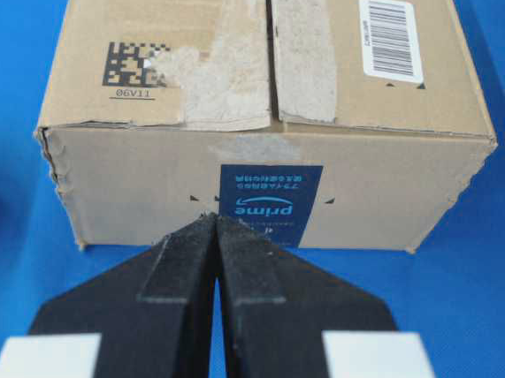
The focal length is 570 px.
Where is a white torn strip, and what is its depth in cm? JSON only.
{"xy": [305, 58], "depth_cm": 28.3}
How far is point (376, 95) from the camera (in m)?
0.273
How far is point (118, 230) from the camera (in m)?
0.332
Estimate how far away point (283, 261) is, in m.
0.104
